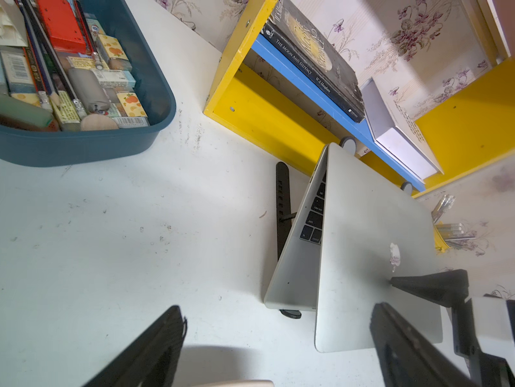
Operator: Right or left: which way to slide the gripper toward the dark book seen at (289, 31)? Reply in plain English.
Robot: With respect to the fingers, the dark book seen at (289, 31) is located on the right.
Operator: How far do I shift left or right to line up with the white book seen at (395, 131)? A rough figure will do. Reply in plain English.
Robot: With respect to the gripper tips, the lateral displacement of the white book seen at (395, 131) is 21 centimetres right.
Operator: What vertical correction in the tool frame aligns the tool tip with the dark book seen at (289, 31)? A rough figure will do. Reply in plain English.
Robot: The up/down move of the end effector in its own frame that lines it up with the dark book seen at (289, 31) is 14 centimetres up.
Operator: How far does the arm still need to advance before the fingertips are even with the dark book seen at (289, 31)? A rough figure will do. Reply in plain English.
Robot: Looking down the gripper's axis, the fingertips are behind the dark book seen at (289, 31) by 32 centimetres.
Operator: Determine the axial distance between the fingertips and the white book seen at (395, 131). A rough figure will do. Reply in plain English.
Robot: The gripper's remaining advance to be level with the white book seen at (395, 131) is 34 centimetres.
